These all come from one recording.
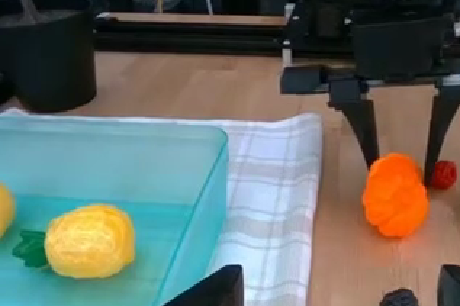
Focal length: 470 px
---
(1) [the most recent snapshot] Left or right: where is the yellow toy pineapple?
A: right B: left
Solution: B
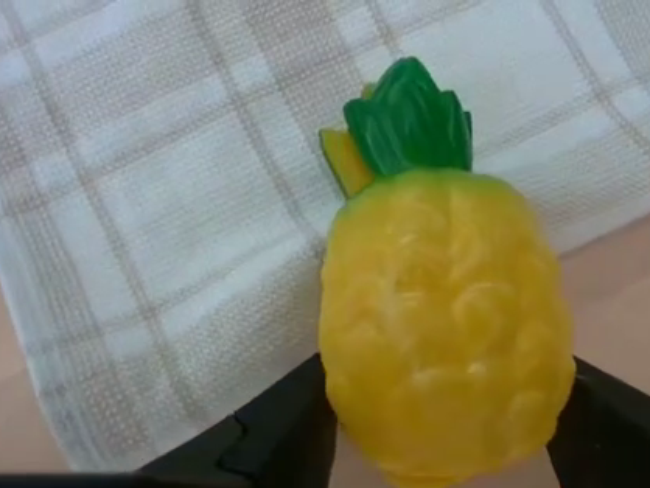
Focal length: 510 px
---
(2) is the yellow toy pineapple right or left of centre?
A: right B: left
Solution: A
